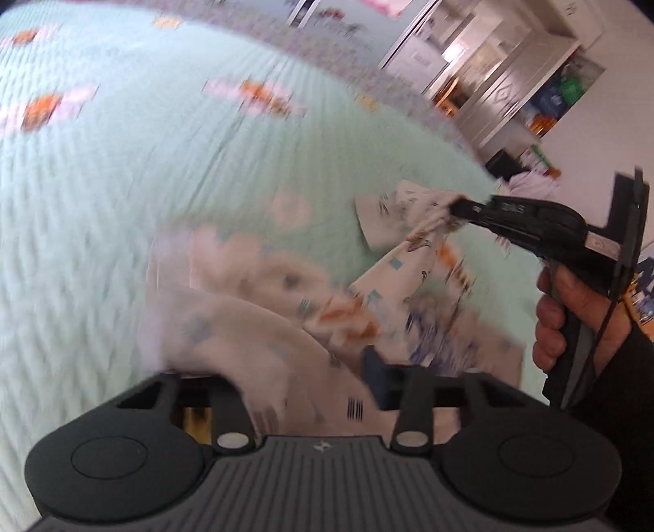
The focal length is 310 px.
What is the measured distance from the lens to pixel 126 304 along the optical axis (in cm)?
16.8

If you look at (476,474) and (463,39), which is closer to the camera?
(476,474)

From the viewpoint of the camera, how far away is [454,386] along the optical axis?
8.3cm

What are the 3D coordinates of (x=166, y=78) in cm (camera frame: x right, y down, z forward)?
(-23.1, -29.8, 33.8)

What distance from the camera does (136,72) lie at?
0.31 metres

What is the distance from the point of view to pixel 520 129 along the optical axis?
6.729ft

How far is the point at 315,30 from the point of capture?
170.3cm

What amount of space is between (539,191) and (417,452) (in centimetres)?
213.0

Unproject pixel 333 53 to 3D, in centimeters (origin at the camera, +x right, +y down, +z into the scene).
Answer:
(4.9, -91.3, 99.1)

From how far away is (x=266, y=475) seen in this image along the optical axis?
0.05 metres

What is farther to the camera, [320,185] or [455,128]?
[455,128]

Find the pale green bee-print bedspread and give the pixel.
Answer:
(122, 205)

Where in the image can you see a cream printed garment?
(393, 286)

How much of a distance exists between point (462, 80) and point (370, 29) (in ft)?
9.36

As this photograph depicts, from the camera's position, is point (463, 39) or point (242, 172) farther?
point (463, 39)

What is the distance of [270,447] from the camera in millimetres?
58

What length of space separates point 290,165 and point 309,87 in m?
0.36

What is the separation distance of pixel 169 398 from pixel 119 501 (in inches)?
1.60

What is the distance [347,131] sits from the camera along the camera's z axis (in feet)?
1.67
